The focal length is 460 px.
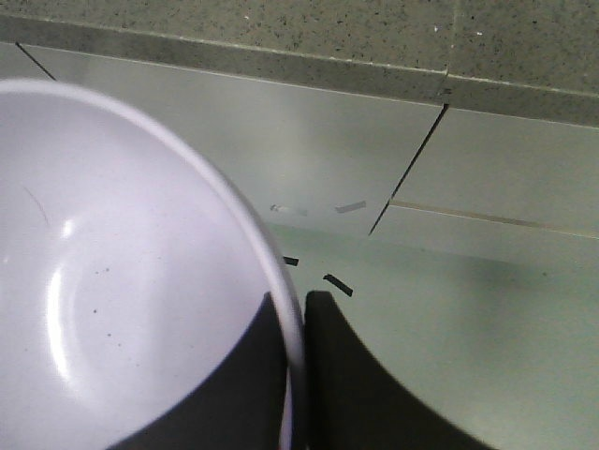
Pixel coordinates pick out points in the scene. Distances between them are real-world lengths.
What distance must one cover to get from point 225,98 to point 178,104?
0.067m

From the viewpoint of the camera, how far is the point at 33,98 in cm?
12.3

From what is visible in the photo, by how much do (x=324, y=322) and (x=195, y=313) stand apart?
2.62 inches

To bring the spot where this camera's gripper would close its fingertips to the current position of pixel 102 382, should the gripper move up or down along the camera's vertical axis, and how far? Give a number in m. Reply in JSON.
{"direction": "down", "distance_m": 0.029}

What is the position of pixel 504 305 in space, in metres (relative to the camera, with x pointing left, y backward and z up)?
(-0.491, -1.124, -0.228)

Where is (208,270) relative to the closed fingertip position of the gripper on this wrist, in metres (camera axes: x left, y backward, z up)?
(0.029, -0.027, 0.011)

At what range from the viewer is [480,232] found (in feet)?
2.840

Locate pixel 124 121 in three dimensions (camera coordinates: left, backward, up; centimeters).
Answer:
(4.8, -12.8, 2.4)

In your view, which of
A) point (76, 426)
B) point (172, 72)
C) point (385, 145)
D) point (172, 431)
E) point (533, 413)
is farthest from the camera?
point (533, 413)

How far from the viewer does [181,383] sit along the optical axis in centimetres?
15.2

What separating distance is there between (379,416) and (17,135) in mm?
128

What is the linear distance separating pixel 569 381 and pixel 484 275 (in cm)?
29.5

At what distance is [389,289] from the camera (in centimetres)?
114.1

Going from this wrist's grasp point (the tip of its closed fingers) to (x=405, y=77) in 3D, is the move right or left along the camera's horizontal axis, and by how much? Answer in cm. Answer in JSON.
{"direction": "right", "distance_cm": 8.6}

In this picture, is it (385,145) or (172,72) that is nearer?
(172,72)

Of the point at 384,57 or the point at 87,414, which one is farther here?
the point at 384,57

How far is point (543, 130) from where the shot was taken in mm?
429

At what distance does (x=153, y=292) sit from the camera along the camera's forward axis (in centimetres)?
15.6

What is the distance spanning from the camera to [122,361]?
15.9 centimetres

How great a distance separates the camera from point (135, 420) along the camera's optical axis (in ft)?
0.503

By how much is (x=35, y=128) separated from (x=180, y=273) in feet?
0.197

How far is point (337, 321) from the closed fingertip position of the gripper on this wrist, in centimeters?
2.3

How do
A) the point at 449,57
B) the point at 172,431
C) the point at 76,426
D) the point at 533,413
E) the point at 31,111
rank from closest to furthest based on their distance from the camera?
the point at 172,431 < the point at 31,111 < the point at 76,426 < the point at 449,57 < the point at 533,413

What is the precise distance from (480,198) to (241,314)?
0.599 metres

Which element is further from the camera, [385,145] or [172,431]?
[385,145]

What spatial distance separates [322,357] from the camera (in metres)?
0.086

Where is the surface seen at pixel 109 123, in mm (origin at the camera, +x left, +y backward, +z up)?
(53, -130, 24)
